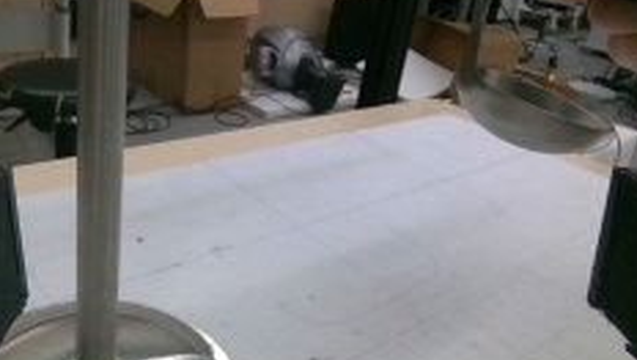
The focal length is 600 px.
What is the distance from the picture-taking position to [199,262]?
40.7cm

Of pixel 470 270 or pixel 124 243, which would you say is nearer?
pixel 124 243

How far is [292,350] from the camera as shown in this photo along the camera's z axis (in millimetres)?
349

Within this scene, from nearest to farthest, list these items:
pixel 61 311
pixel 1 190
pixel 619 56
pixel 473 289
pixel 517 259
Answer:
pixel 1 190 → pixel 619 56 → pixel 61 311 → pixel 473 289 → pixel 517 259

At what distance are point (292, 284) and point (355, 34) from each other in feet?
10.052

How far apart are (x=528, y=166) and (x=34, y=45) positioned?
74.46 inches

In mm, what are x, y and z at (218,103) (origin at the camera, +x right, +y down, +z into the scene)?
(-427, -325, 2480)

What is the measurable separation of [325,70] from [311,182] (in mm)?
2145

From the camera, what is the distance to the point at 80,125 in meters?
0.225

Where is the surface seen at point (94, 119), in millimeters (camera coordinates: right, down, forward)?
(-87, -23, 223)

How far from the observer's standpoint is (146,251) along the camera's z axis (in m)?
0.406

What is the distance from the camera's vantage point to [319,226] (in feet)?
1.588

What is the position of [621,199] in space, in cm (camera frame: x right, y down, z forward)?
(4.0, 0.2, 8.6)

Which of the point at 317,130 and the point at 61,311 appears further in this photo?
the point at 317,130

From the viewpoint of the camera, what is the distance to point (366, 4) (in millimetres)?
3282

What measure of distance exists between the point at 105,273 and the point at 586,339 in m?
0.319

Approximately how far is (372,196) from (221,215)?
0.492ft

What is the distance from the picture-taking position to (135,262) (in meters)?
0.393

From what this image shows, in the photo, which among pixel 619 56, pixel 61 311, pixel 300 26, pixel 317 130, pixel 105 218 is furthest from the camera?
pixel 300 26

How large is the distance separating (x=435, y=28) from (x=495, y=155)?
2.470 meters

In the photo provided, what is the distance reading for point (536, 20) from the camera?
4.497 meters

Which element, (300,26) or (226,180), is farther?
(300,26)

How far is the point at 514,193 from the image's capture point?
0.623m
